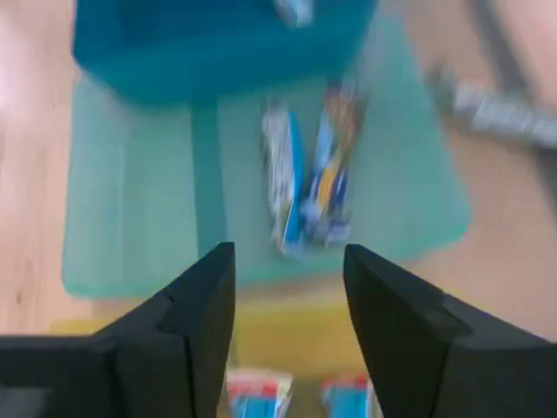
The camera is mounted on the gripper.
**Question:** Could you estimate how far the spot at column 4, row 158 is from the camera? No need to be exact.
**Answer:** Roughly 35 centimetres from the viewpoint.

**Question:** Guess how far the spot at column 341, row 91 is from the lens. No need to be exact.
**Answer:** 31 centimetres, roughly.

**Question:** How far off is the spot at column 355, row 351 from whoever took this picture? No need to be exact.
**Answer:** Close to 26 centimetres.

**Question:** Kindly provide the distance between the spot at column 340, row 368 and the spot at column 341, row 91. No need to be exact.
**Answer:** 21 centimetres

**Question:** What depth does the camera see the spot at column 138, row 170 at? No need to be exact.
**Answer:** 33 centimetres from the camera.

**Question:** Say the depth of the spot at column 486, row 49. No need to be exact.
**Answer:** The camera is 34 centimetres from the spot at column 486, row 49.

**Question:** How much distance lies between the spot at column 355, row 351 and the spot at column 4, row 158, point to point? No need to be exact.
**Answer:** 37 centimetres or so.

